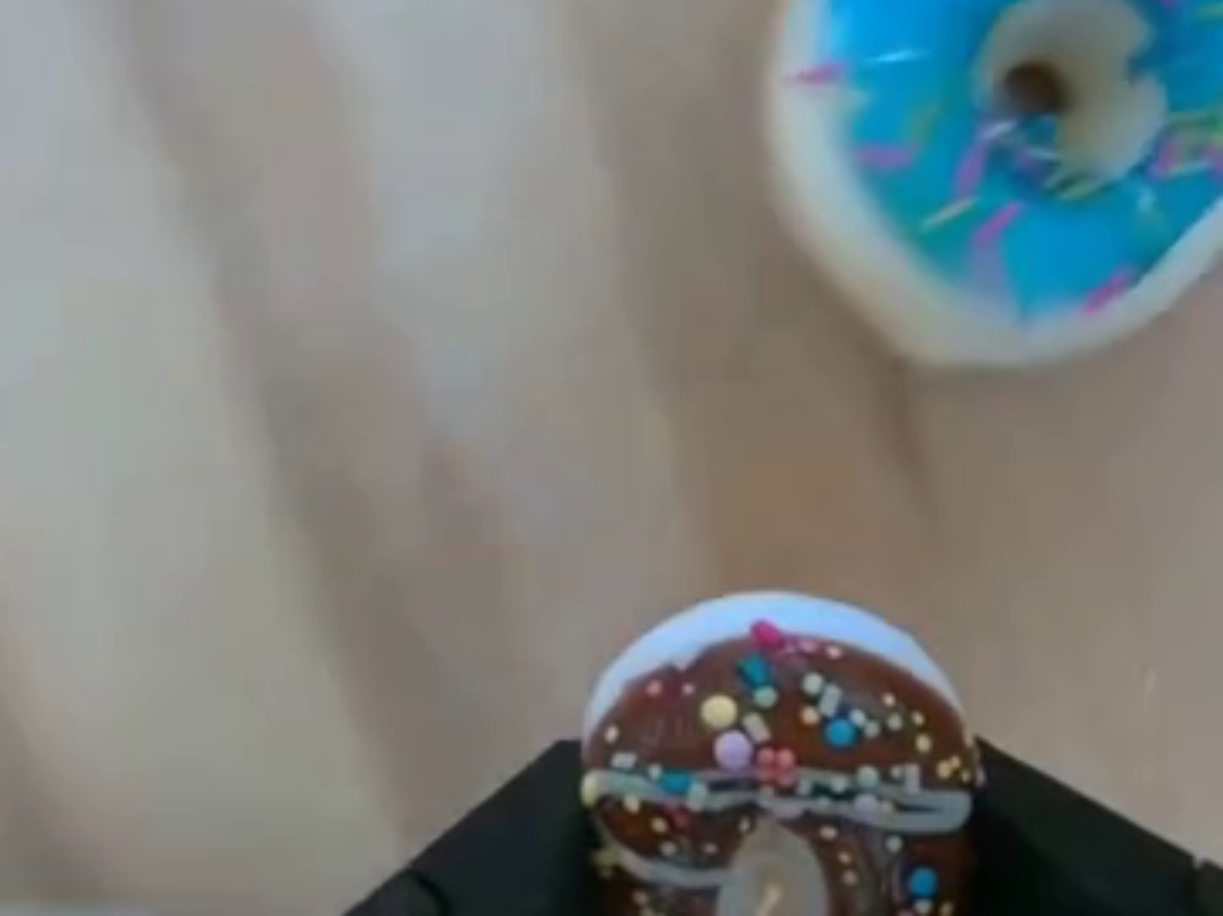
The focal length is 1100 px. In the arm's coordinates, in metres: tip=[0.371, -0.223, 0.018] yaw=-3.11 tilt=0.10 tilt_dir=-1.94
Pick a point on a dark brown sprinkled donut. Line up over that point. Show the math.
Dark brown sprinkled donut: at (768, 863)
Spot straight below the gripper: (751, 758)
Offset right in the picture ≈ -0.002 m
Offset up in the picture ≈ 0.004 m
Picture right, in the arm's axes = (cos(yaw), sin(yaw)) = (cos(-3.11), sin(-3.11)) = (-1.000, -0.032)
Picture up, in the arm's axes = (-sin(yaw), cos(yaw)) = (0.032, -1.000)
Move = offset right * picture right + offset up * picture up = -0.002 * (-1.000, -0.032) + 0.004 * (0.032, -1.000) = (0.002, -0.004) m
New position = tip + move = (0.371, -0.223) + (0.002, -0.004) = (0.373, -0.227) m
Length of the move = sqrt(0.002^2 + (-0.004)^2) = 0.004 m
Lined up already (within 0.02 m)? 0.004 < 0.02, so yes
